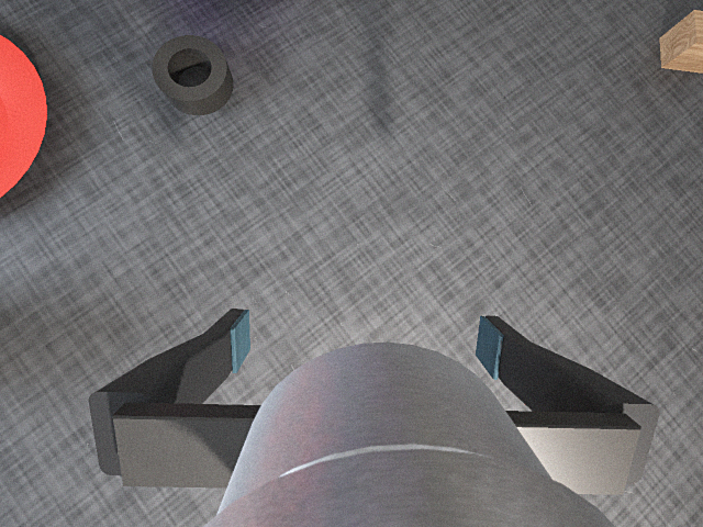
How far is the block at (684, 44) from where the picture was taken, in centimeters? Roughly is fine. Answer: ~29 cm
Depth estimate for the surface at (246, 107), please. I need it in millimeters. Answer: ~278 mm
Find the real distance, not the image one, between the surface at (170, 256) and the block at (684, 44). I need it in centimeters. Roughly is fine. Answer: ~46 cm
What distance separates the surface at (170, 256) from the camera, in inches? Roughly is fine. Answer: ~10 in
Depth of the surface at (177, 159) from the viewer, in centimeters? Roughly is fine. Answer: ~27 cm
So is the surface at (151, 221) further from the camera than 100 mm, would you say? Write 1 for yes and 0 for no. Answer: 1
